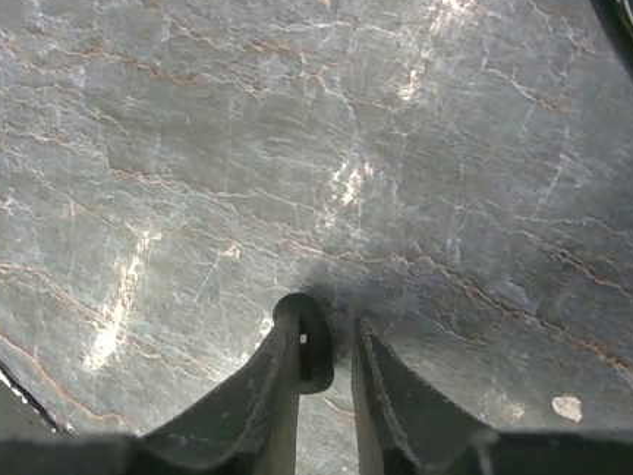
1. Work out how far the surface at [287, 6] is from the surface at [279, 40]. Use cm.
0.8
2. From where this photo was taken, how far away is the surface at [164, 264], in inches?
7.2
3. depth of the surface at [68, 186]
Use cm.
19.7
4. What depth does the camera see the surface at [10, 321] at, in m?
0.235
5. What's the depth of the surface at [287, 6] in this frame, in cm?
14.1
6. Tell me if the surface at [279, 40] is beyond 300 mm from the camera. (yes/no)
No
